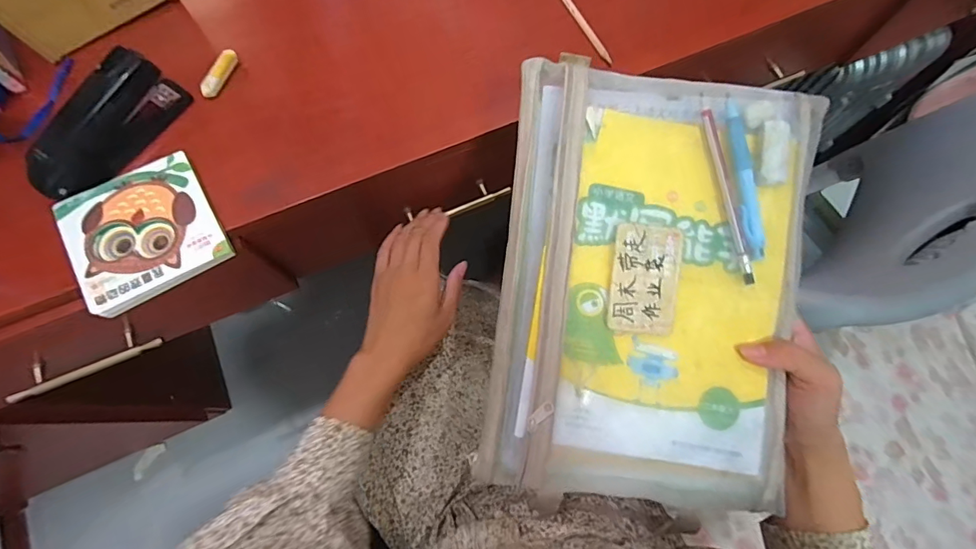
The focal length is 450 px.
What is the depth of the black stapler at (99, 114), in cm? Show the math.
Edge pixels: (159, 69), (37, 191)
Physical size ≈ 16.2 cm
Apparent size = sqrt((159 - 37)^2 + (191 - 69)^2) = 173 px
Distance from the camera = focal length * physical size / apparent size = 450 * 16.2 / 173 = 42.1 cm
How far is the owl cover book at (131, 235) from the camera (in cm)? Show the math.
Edge pixels: (72, 269), (209, 201)
Physical size ≈ 14.2 cm
Apparent size = sqrt((209 - 72)^2 + (269 - 201)^2) = 153 px
Distance from the camera = focal length * physical size / apparent size = 450 * 14.2 / 153 = 41.8 cm
